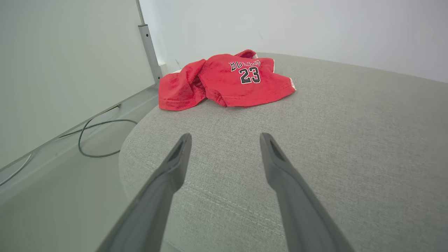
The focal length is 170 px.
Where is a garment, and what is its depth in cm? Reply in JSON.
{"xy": [235, 79], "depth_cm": 28.1}
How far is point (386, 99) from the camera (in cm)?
26.3
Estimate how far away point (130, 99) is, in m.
0.872
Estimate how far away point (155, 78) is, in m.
0.900
